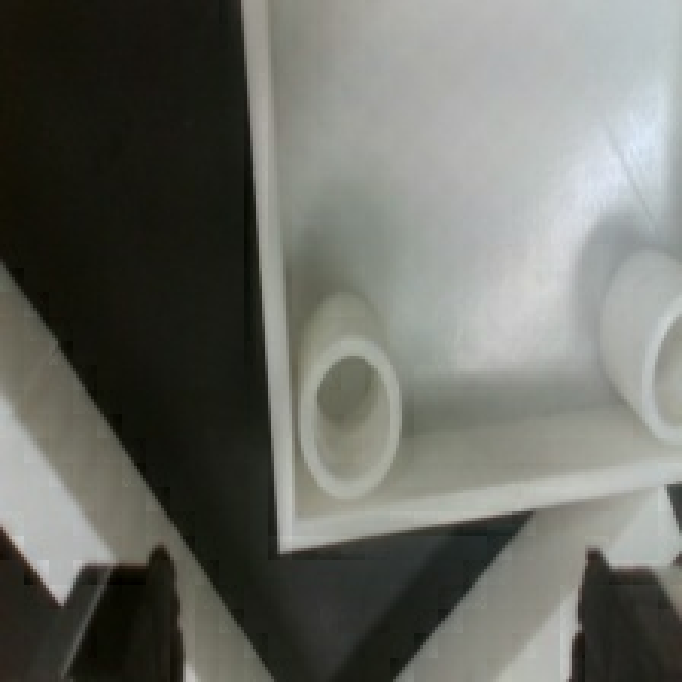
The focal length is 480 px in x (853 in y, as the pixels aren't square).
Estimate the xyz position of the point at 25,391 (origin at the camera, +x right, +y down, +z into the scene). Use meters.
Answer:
(-0.097, 0.009, 0.146)

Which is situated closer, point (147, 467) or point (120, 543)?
point (120, 543)

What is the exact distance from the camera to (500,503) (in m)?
0.165

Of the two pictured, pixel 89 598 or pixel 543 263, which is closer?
pixel 89 598

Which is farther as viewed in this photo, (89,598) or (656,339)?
(656,339)

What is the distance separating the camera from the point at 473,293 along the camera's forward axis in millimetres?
177

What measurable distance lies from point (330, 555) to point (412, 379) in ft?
0.171

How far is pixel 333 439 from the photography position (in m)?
0.169

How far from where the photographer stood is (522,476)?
168 millimetres

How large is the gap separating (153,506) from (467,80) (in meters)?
0.136

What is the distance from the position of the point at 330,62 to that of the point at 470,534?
0.391 feet

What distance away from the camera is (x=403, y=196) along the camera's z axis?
0.166 m

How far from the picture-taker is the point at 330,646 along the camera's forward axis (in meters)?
0.202

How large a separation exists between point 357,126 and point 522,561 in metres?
0.118

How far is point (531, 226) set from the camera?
0.175 metres

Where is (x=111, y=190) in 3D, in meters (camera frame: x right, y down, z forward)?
(-0.076, -0.027, 0.156)

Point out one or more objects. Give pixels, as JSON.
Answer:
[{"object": "white band", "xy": [47, 427]}]

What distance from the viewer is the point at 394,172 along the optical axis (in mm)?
164
